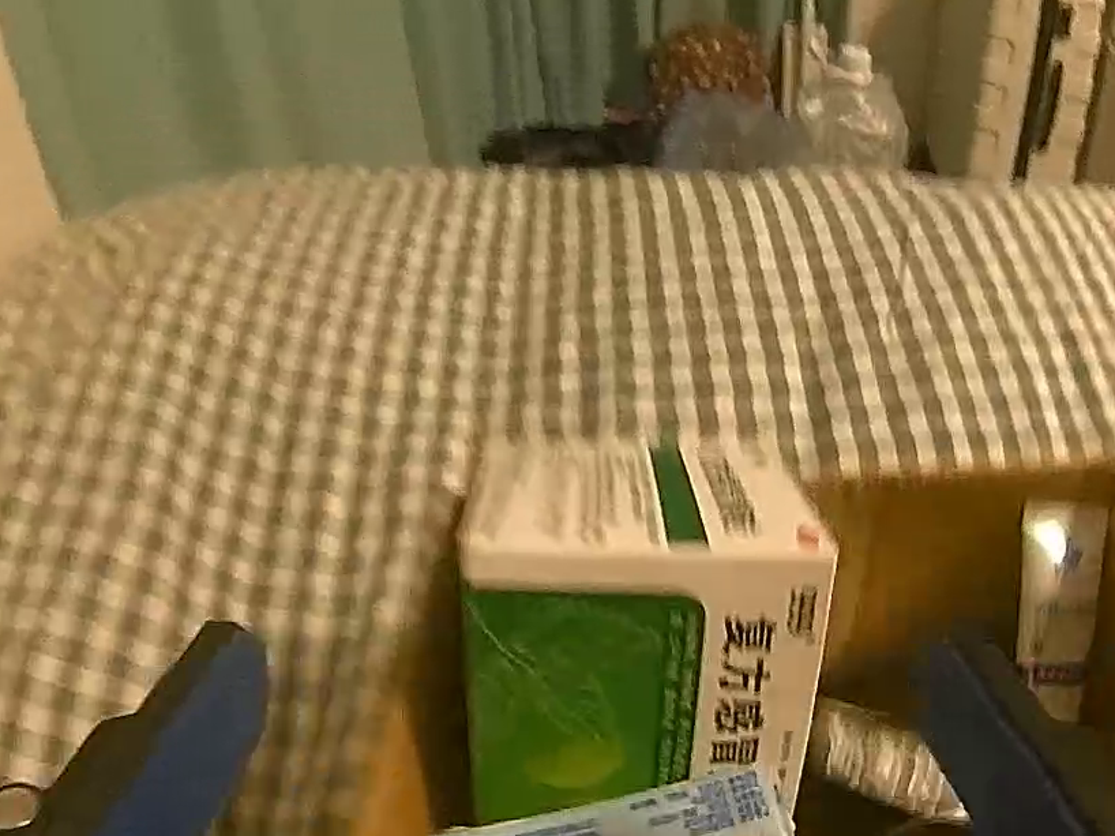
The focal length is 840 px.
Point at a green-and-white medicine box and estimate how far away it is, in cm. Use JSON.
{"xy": [638, 640], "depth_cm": 16.5}
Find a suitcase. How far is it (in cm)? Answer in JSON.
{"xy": [1013, 67], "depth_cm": 147.7}
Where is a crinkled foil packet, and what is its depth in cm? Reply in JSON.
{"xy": [877, 756], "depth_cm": 22.8}
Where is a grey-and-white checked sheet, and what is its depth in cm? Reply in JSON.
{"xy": [488, 340], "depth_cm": 43.0}
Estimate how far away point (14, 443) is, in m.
0.319
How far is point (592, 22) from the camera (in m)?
2.007
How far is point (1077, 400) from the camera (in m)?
0.371
